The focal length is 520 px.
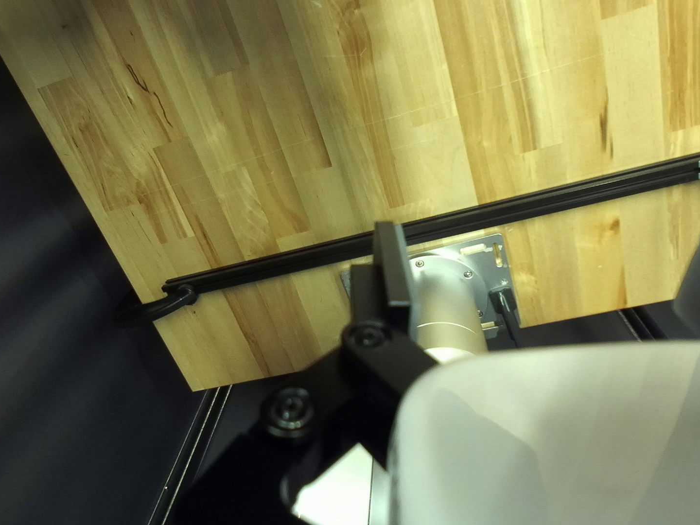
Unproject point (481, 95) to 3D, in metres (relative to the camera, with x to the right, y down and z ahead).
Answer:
(0.127, -0.162, 0.497)

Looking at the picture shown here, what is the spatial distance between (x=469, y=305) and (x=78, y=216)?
1.741 feet

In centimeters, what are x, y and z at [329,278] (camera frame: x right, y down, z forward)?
(-2.4, 1.8, 60.6)

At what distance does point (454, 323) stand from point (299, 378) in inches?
15.09

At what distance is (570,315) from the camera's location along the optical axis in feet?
2.000

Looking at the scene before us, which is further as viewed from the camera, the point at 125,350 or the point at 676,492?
the point at 125,350

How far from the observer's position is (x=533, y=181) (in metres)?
0.534

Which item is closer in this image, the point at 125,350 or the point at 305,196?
the point at 305,196

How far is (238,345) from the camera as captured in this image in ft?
2.186

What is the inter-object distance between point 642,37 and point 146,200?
0.522 metres

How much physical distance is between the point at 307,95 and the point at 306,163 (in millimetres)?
70

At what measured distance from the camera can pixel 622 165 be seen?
521 mm

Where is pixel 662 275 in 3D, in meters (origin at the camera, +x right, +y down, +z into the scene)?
(0.342, 0.014, 0.576)

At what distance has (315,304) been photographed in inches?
24.64

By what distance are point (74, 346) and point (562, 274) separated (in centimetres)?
60.6

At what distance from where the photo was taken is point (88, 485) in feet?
2.138

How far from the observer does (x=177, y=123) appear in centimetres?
53.1

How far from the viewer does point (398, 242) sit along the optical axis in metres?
0.127

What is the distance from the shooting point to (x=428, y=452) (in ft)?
0.217

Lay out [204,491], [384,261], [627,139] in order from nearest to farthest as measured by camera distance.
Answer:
[204,491] → [384,261] → [627,139]

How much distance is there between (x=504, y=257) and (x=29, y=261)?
0.553 meters

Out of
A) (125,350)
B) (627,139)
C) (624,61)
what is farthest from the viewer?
(125,350)
